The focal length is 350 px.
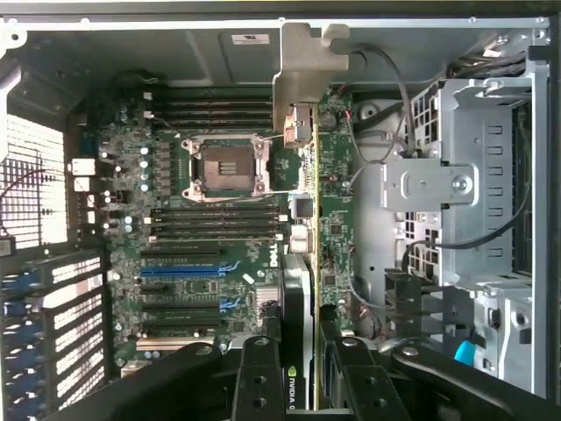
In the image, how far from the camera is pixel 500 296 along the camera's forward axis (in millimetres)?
284

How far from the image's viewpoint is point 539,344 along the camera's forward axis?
10.06 inches

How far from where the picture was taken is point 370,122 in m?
0.407

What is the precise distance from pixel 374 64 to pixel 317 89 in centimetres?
24.0

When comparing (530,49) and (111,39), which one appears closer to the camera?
(530,49)

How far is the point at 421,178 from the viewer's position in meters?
0.318

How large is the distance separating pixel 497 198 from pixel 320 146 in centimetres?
18.5

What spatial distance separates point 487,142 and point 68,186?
0.418 meters

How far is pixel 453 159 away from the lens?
1.046 feet

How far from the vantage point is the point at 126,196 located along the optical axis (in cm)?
39.0

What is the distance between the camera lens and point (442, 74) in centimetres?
36.3

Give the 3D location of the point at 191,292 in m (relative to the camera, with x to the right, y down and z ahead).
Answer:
(-0.101, 0.089, 0.396)

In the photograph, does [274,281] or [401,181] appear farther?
[274,281]

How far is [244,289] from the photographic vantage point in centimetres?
39.7

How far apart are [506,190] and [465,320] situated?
127 mm

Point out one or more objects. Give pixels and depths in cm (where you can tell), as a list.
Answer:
- CPU socket [224,166]: 39.1 cm
- motherboard [210,220]: 39.1 cm
- gpu [301,211]
- metal drive cage [456,184]: 31.9 cm

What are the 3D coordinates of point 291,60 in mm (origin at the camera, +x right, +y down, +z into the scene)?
(4, -53, 118)
